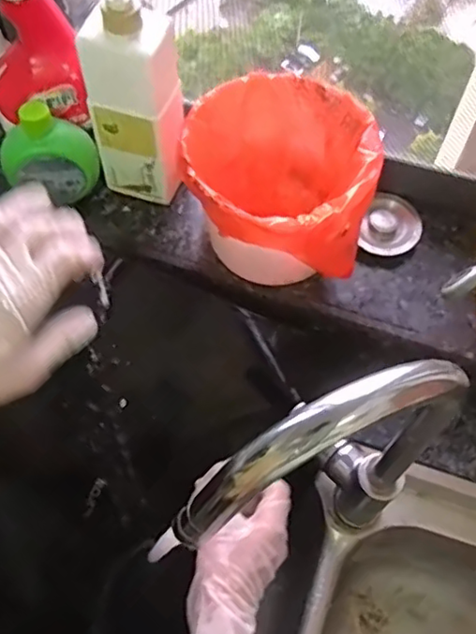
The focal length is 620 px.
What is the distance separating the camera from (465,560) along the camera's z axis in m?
0.65

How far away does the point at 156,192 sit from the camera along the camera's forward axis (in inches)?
26.99

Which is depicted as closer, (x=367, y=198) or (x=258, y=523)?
(x=258, y=523)

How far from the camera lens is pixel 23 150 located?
63.0 centimetres

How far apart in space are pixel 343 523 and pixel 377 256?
28.3 centimetres

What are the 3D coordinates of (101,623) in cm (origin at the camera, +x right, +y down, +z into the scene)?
(-13.8, 31.1, 60.5)

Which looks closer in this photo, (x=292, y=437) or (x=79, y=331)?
(x=292, y=437)

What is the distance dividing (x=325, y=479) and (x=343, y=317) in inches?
6.69

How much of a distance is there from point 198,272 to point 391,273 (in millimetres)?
207

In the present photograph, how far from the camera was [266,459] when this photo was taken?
0.990 ft

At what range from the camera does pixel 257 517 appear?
486 mm

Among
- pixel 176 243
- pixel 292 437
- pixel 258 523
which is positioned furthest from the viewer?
pixel 176 243

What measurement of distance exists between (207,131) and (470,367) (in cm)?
35.2

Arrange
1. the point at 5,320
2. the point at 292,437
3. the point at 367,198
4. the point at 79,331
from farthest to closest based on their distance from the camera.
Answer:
the point at 367,198 → the point at 79,331 → the point at 5,320 → the point at 292,437

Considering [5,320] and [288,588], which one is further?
[288,588]

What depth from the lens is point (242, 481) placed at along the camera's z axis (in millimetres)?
309

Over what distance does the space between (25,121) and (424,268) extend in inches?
17.16

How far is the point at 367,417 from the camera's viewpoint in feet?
0.99

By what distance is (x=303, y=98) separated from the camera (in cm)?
62.8

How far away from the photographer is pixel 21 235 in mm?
383

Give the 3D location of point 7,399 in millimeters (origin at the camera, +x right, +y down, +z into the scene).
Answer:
(-139, 50, 368)

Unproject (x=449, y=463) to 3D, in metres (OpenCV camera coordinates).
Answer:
(0.212, 0.147, 0.607)

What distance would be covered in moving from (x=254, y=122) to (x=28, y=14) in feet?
0.76
